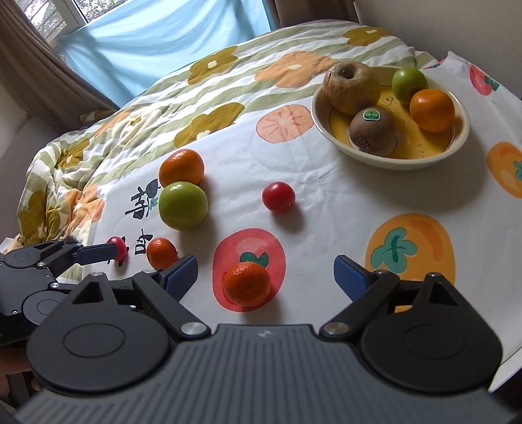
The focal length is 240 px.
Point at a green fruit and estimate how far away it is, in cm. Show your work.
Location: (182, 204)
Edges: (183, 181), (183, 230)
Size in pixels = 230 - 181 = 49 px
Physical size ≈ 5.4 cm
Depth = focal length * physical size / size in pixels = 240 * 5.4 / 49 = 26.4 cm
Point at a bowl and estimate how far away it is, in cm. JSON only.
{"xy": [419, 149], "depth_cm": 23.2}
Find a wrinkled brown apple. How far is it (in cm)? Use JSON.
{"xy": [350, 84], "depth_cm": 24.5}
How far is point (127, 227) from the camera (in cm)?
32.3
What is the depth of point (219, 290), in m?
0.226
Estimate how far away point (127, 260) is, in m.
0.287
